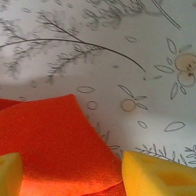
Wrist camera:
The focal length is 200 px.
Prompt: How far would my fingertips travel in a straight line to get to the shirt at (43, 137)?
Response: Around 2.1 centimetres, I'd say.

